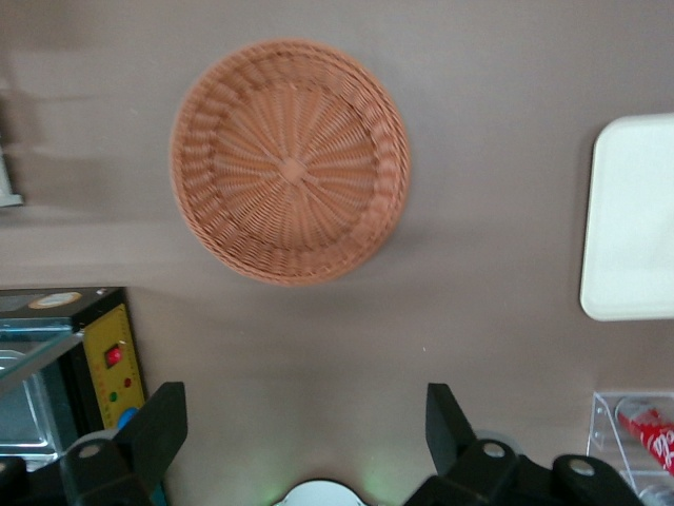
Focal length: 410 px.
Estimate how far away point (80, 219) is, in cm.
59.5
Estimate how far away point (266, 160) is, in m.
0.540
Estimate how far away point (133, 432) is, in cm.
11.5
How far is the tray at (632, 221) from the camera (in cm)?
55.2
